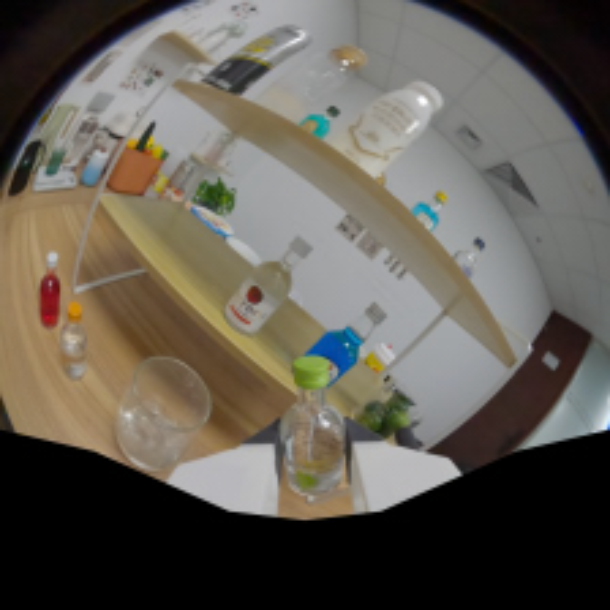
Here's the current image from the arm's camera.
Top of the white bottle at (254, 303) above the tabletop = 24.9 cm
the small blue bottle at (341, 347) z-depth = 20.1 cm
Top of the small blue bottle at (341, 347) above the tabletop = 25.1 cm
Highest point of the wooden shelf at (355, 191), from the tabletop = 32.2 cm
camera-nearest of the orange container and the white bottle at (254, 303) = The white bottle
